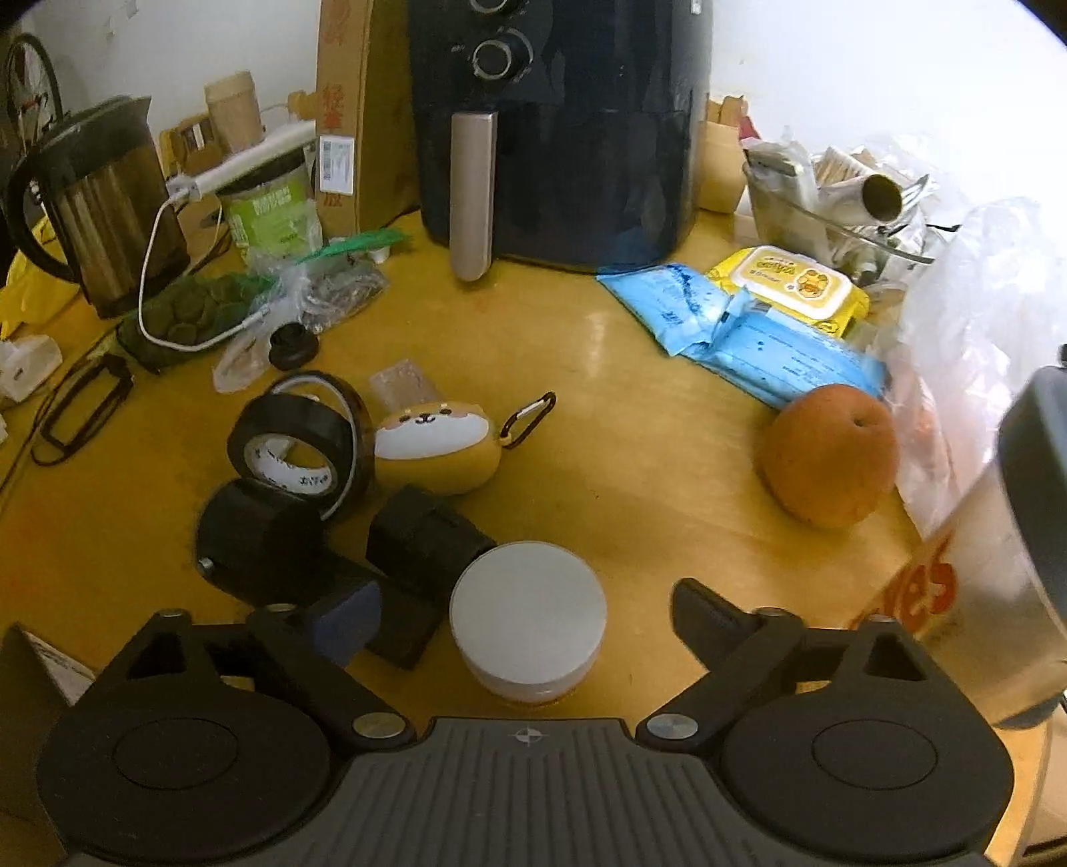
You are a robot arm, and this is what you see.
If the black air fryer and the orange round fruit at pixel [827, 455] swapped places, would the black air fryer end up farther left in the picture?

no

To tow the orange round fruit at pixel [827, 455] over to the white lid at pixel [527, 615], which way should the robot drag it, right or left?

left

Which has less clearance from the photo's top edge, the white lid or the black air fryer?

the black air fryer

